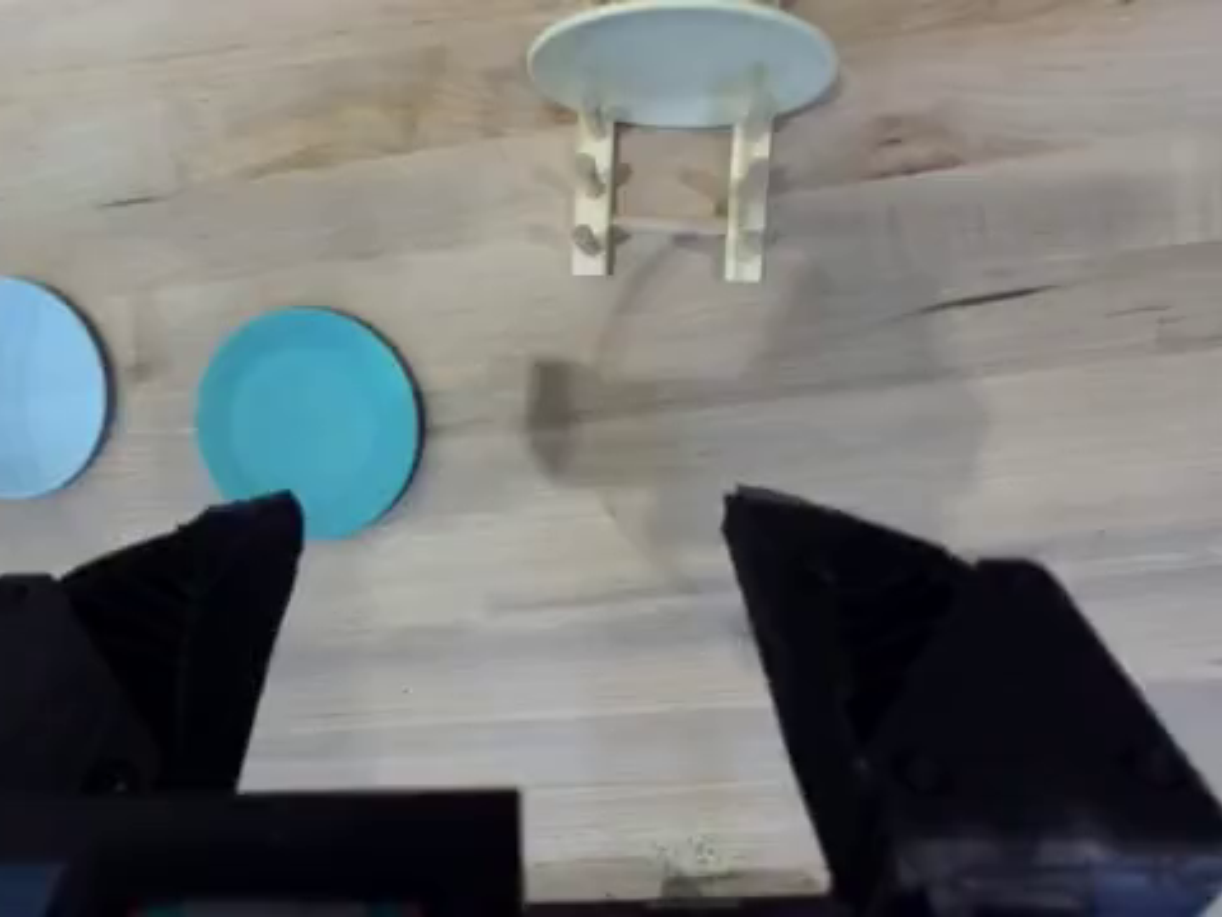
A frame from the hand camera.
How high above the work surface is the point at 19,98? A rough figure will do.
0 millimeters
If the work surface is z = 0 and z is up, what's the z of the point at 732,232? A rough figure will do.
16 millimeters
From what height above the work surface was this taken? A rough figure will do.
439 millimeters
